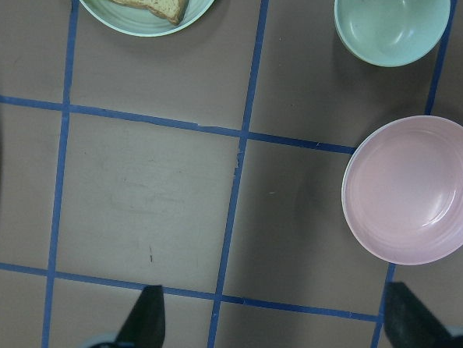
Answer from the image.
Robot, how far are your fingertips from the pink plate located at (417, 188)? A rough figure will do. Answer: 41 cm
